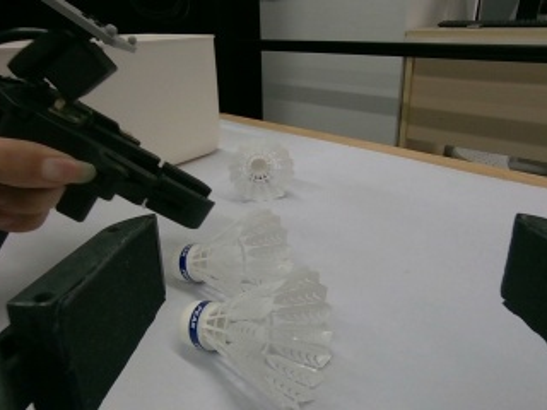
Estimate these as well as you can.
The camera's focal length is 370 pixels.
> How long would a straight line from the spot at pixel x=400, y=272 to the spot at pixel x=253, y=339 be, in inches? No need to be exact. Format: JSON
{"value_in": 5}
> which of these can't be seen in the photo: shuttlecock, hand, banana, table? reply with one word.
banana
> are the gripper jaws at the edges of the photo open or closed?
the jaws are open, with a wide gap between them.
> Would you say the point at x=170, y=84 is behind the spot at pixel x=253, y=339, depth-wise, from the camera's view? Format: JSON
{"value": true}
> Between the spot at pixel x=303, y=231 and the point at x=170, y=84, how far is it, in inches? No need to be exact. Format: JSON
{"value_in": 9}
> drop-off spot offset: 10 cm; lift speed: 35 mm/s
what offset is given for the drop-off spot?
the drop-off spot offset is 10 cm.
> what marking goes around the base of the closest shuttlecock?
a blue band with white lettering
